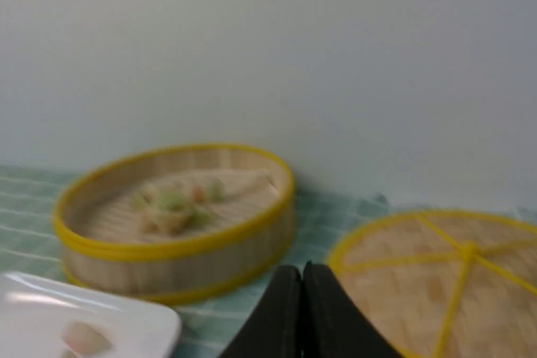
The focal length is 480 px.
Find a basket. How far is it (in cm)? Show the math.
Pixel: (175, 265)
Edge pixels: (61, 248), (294, 201)
Size in the image = sqrt((294 - 61)^2 + (248 - 201)^2) = 238 px
Real size ≈ 23.7 cm
Depth = focal length * real size / size in the image = 480 * 23.7 / 238 = 47.8 cm
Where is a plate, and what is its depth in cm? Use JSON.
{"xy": [44, 316], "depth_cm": 42.6}
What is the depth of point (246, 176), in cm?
61.8
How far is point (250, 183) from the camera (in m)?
0.599
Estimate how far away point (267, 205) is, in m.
0.548
